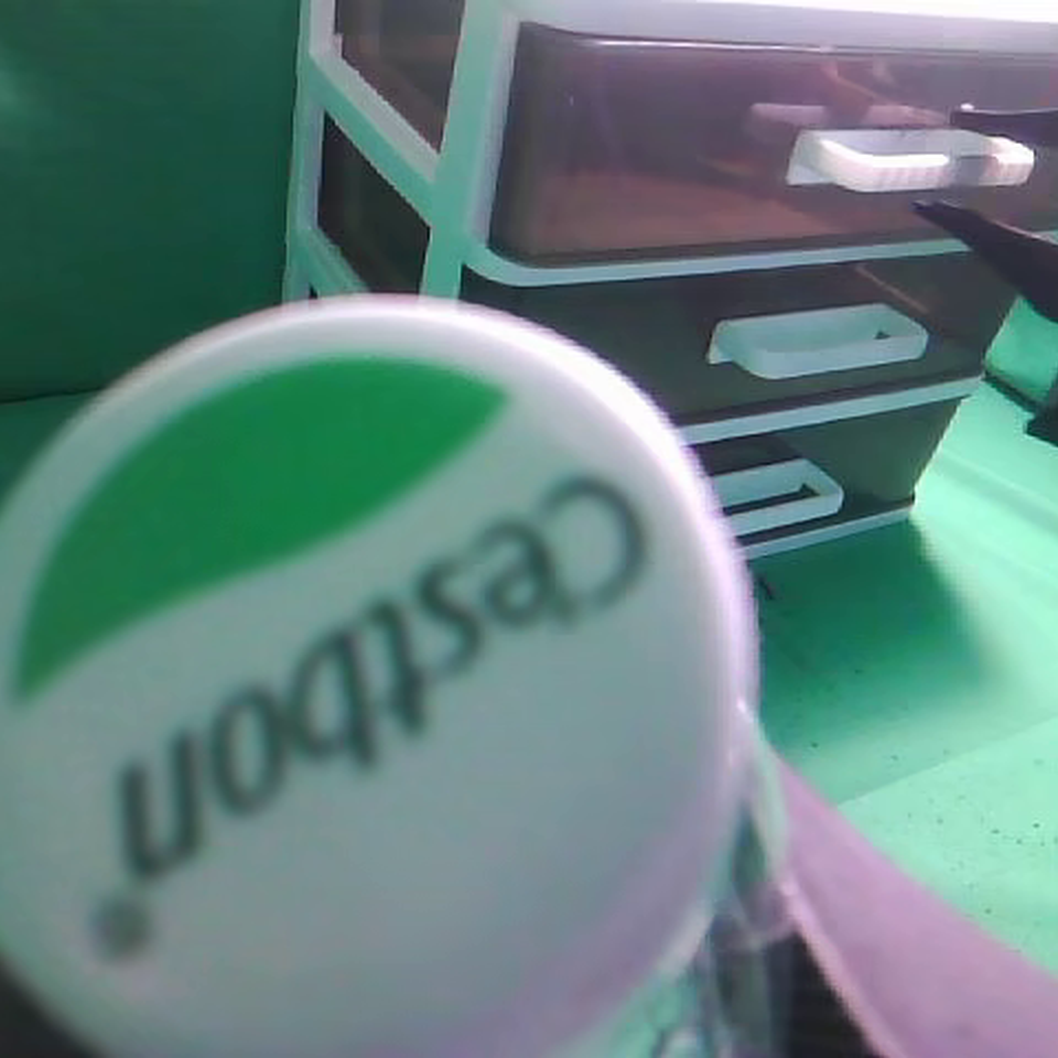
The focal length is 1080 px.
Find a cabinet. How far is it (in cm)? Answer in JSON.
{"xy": [461, 166], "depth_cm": 39.9}
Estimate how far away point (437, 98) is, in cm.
42.3
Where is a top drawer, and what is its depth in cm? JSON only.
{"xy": [662, 135], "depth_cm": 39.3}
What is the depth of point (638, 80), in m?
0.375
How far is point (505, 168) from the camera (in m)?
0.388
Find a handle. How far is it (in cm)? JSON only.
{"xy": [909, 157], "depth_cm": 41.6}
